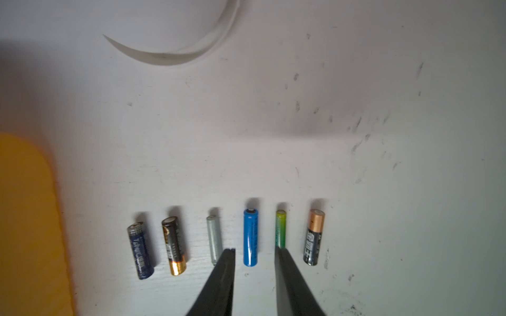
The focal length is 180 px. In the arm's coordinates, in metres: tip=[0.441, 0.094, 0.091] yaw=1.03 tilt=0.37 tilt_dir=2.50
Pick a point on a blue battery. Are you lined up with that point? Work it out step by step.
Blue battery: at (250, 236)
Spot straight below the gripper: (250, 207)
Offset right in the picture ≈ 0.000 m
Offset up in the picture ≈ -0.025 m
Picture right, in the arm's axes = (cos(yaw), sin(yaw)) = (cos(1.03), sin(1.03)) = (0.515, 0.857)
Picture up, in the arm's axes = (-sin(yaw), cos(yaw)) = (-0.857, 0.515)
Move = offset right * picture right + offset up * picture up = 0.000 * (0.515, 0.857) + (-0.025) * (-0.857, 0.515) = (0.021, -0.013) m
Goal = tip + move = (0.441, 0.094) + (0.021, -0.013) = (0.462, 0.081) m
Distance to move = sqrt(0.021^2 + (-0.013)^2) = 0.025 m
Lined up (within 0.02 m)? 0.025 >= 0.02, so no
